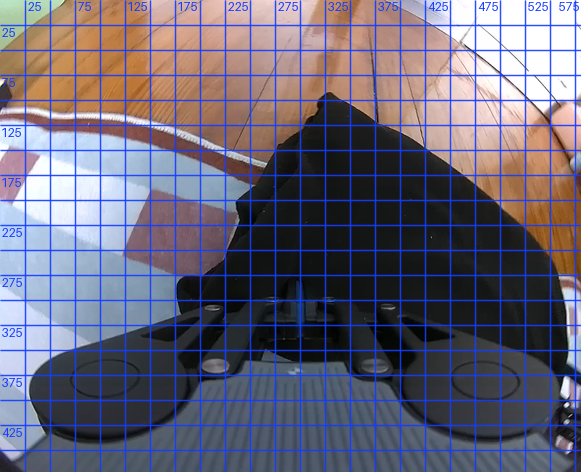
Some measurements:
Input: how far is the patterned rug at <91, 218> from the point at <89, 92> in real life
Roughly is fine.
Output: Somewhere around 198mm.
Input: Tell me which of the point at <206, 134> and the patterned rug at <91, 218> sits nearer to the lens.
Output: The patterned rug at <91, 218> is closer.
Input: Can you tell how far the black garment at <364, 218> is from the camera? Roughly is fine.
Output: Around 198mm.
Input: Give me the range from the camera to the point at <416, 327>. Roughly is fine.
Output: Roughly 81mm.
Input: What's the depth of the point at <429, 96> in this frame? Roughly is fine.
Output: Depth: 429mm.
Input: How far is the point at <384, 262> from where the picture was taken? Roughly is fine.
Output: Around 188mm.
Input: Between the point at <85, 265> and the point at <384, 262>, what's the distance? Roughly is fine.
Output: I'd say 225mm.
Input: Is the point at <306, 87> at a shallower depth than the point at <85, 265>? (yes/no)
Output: no
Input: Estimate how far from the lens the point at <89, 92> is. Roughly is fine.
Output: Somewhere near 238mm.
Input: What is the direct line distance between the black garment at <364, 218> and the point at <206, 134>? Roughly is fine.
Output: Somewhere around 172mm.
